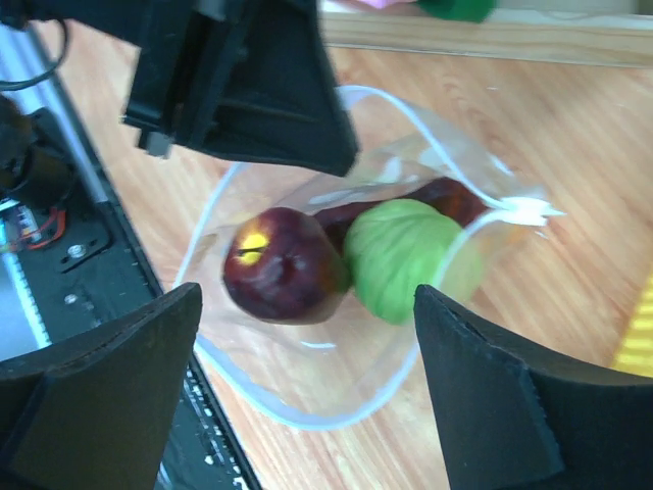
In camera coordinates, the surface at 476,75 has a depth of 42.7 cm.
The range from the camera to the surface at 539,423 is 6.5 cm.
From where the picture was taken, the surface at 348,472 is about 35.5 cm away.
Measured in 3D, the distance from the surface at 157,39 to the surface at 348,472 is 36.7 cm.
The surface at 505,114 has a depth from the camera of 41.4 cm.
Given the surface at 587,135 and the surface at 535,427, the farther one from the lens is the surface at 587,135.
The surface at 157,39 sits 10.8 cm from the camera.
